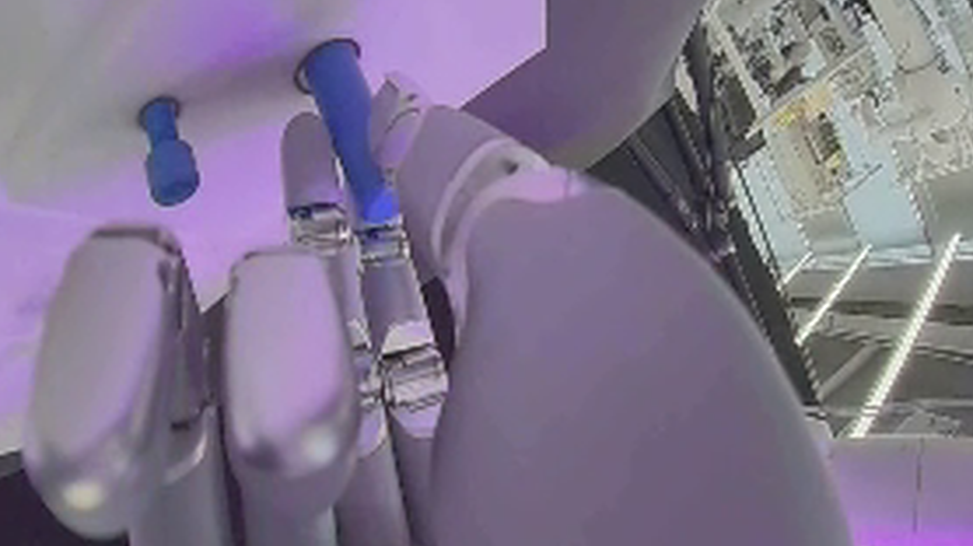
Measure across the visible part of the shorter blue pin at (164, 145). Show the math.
Real size ≈ 2.4 cm
Endpoints: (153, 101), (180, 206)
Size in pixels = √((180 − 153)² + (206 − 101)²) = 108 px
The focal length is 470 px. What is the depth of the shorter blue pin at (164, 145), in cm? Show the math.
Depth = focal length × real size ÷ size in pixels = 470 × 2.4 ÷ 108 = 10.4 cm
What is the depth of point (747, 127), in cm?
297.4
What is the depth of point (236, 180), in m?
0.159
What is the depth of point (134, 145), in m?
0.109
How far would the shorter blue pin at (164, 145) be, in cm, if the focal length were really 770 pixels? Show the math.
Depth = focal length × real size ÷ size in pixels = 770 × 2.4 ÷ 108 = 17.1 cm
